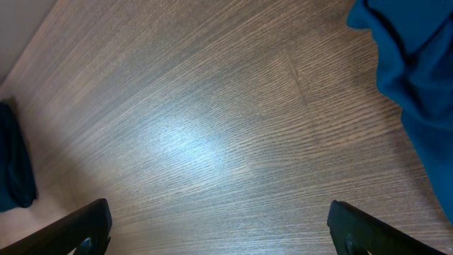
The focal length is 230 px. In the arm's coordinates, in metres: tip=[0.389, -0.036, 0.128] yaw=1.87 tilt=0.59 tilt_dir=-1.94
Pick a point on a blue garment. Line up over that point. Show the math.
Blue garment: at (409, 24)
Where the gripper would land: (293, 153)
Gap right in the picture ≈ 0.074 m
Gap up in the picture ≈ 0.092 m
Picture right, in the arm's axes = (cos(yaw), sin(yaw)) = (cos(1.87), sin(1.87)) = (-0.295, 0.956)
Picture up, in the arm's axes = (-sin(yaw), cos(yaw)) = (-0.956, -0.295)
Move = gap right · picture right + gap up · picture up = 0.074 · (-0.295, 0.956) + 0.092 · (-0.956, -0.295) = (-0.110, 0.044) m
New position = tip + move = (0.389, -0.036) + (-0.110, 0.044) = (0.279, 0.008) m
Length of the move = √((-0.110)² + 0.044²) = 0.118 m
Lined up before the move (within 0.02 m)? 0.118 ≥ 0.02, so no
